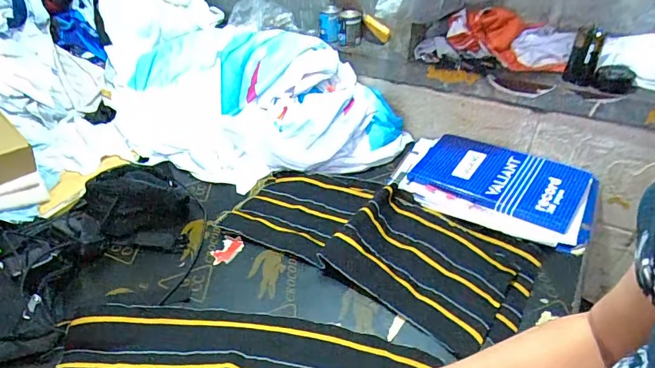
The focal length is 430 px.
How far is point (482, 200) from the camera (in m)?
0.81
